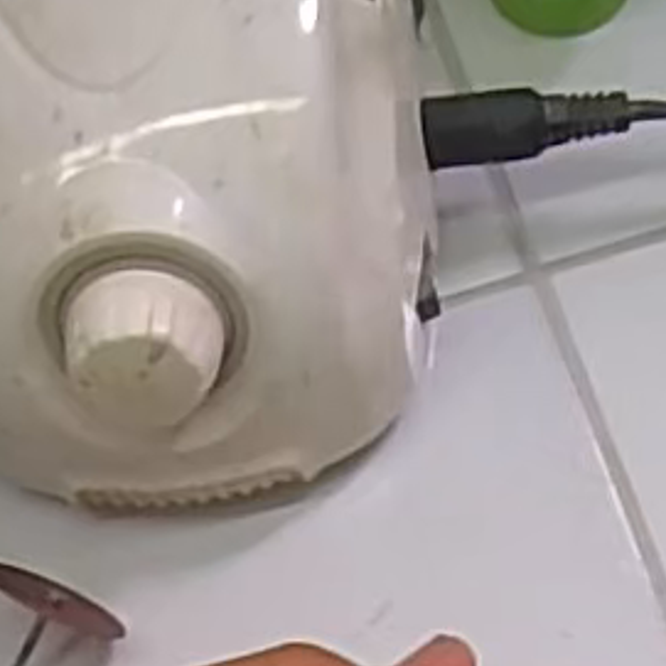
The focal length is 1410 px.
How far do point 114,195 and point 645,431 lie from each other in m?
0.124

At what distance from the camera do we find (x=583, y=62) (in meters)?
0.357

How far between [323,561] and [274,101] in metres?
0.097

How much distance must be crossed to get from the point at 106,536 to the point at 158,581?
1.9 cm

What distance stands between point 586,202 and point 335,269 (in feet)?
0.287

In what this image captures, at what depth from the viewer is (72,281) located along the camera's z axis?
0.264 m

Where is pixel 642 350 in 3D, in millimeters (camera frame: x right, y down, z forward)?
(70, 4, 313)

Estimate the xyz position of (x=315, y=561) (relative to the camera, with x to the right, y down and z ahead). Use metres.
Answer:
(-0.004, 0.049, 0.299)

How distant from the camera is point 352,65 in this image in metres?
0.279

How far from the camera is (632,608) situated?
0.286 metres

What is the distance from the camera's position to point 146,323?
0.829ft

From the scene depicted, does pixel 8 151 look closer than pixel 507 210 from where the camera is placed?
Yes

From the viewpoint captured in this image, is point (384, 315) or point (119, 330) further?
point (384, 315)

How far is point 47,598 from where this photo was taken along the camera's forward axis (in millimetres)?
287

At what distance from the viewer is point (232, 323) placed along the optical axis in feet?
0.885

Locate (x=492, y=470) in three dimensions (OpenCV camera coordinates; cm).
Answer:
(3.5, 3.0, 30.5)

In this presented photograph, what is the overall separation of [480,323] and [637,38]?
0.091m

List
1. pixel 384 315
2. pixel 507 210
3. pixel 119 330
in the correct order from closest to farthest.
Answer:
pixel 119 330
pixel 384 315
pixel 507 210

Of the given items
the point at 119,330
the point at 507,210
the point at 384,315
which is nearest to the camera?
the point at 119,330

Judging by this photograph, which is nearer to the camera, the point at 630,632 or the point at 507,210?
the point at 630,632

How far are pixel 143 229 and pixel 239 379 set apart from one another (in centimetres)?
3.7

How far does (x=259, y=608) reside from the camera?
11.56 inches

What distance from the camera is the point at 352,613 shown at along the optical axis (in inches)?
11.55
